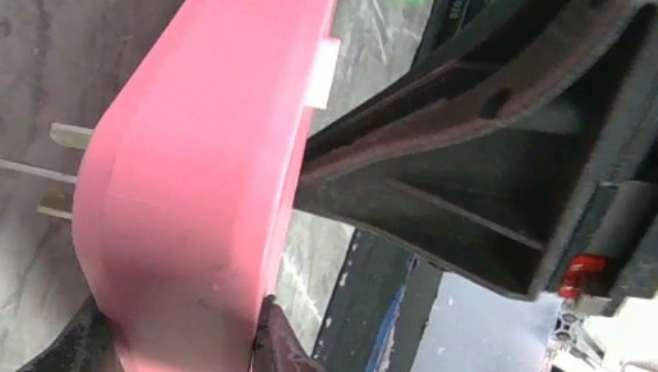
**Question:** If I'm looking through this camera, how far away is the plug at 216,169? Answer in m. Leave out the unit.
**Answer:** 0.095

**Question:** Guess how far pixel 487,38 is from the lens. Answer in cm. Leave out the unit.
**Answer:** 18.1

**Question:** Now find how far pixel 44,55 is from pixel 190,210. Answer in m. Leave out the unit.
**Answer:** 0.085

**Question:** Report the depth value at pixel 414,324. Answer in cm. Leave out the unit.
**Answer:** 38.2

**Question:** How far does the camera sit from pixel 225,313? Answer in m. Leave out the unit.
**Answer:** 0.108

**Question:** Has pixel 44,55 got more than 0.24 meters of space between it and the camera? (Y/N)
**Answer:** N

